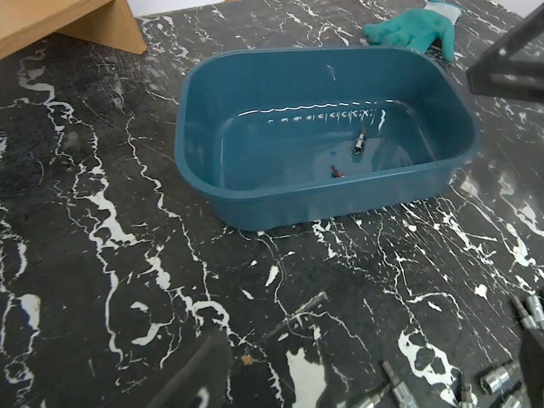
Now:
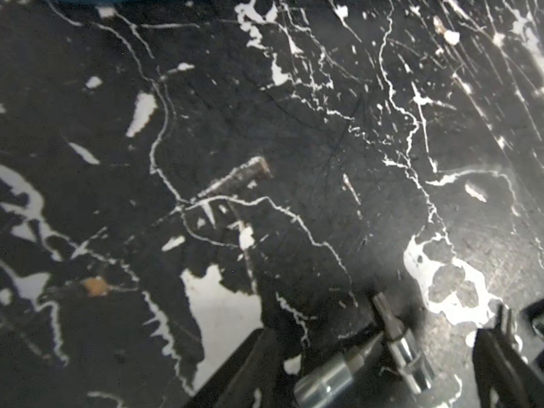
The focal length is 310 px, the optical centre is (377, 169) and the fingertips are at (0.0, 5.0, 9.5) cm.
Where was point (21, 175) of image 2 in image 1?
[221, 305]
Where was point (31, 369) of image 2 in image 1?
[217, 405]
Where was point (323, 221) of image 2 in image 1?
[354, 323]
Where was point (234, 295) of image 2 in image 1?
[311, 364]
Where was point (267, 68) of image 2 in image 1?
[326, 250]
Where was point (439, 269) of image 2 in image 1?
[419, 350]
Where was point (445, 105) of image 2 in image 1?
[412, 261]
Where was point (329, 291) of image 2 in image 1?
[359, 363]
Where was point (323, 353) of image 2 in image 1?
[357, 398]
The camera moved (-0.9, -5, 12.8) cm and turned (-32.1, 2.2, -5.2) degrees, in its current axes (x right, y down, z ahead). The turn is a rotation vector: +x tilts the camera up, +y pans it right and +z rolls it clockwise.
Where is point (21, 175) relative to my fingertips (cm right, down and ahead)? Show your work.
In image 1: (221, 305)
Lens distortion: small
With the camera's turn undone = (221, 305) rotated by (32.1, -2.2, 5.2) degrees = (213, 110)
Shift in x = 213 - 21 = 192 px
Pixels from centre = 213 - 377 = -164 px
Depth = (focal length * move right - pixels from centre * move ahead) / shift = (310 * (-0.9) - (-164) * 12.8) / 192 = (-279 - (-2099.2)) / 192 = 1820.2 / 192 = 9.5 cm
Right of the camera = (x - centre x) * depth / focal length = (21 - 377) * 9.5 / 310 = -10.9 cm
Down from the camera = (y - centre y) * depth / focal length = (175 - 169) * 9.5 / 310 = 0.2 cm
From the fingertips = (right, down, depth) - fingertips = (-10.9, 0.2, 9.5) - (0.0, 5.0, 9.5) = (-10.9, -4.8, 0.0) cm
Is that point where the fingertips would close? no
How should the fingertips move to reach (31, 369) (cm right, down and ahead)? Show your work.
In image 1: (217, 405)
Lens distortion: small
With the camera's turn undone = (217, 405) rotated by (32.1, -2.2, 5.2) degrees = (225, 187)
Shift in x = 225 - 31 = 194 px
Pixels from centre = 225 - 377 = -152 px
Depth = (focal length * move right - pixels from centre * move ahead) / shift = (310 * (-0.9) - (-152) * 12.8) / 194 = (-279 - (-1945.6)) / 194 = 1666.6 / 194 = 8.6 cm
Right of the camera ≈ -9.7 cm
Down from the camera ≈ 5.2 cm
From the fingertips = (right, down, depth) - fingertips = (-9.7, 5.2, 8.6) - (0.0, 5.0, 9.5) = (-9.7, 0.2, -0.9) cm
Is that point where the fingertips would close? no
